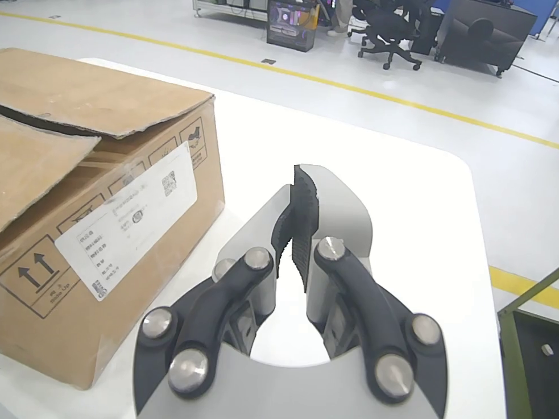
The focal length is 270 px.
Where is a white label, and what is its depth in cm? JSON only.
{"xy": [125, 220], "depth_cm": 20.9}
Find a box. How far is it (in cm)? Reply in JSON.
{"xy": [75, 181], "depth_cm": 17.3}
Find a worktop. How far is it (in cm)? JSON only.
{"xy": [398, 193], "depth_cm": 44.9}
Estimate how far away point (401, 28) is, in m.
2.80
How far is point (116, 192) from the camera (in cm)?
19.3
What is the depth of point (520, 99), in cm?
272.5
